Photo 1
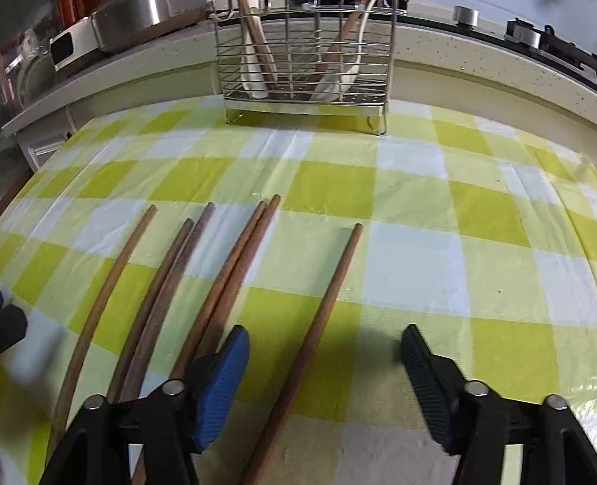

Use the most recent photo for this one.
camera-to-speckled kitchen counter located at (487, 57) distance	20.8 cm
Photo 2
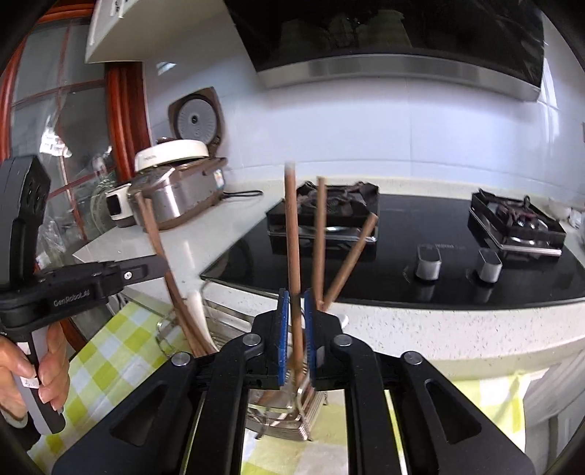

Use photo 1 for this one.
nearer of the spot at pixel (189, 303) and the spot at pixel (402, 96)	the spot at pixel (189, 303)
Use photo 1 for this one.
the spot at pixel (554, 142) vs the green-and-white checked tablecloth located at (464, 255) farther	the spot at pixel (554, 142)
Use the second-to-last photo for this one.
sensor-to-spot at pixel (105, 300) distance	14.7 cm
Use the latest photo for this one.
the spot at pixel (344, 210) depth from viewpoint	39.8 cm
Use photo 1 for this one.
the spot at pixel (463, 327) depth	12.1 cm
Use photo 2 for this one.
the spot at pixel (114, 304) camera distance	59.8 cm
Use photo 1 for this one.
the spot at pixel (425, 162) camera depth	21.3 cm
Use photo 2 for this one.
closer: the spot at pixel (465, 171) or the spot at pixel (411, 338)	the spot at pixel (411, 338)
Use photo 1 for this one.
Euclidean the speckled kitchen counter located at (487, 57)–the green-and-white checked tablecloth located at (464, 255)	23.3 cm
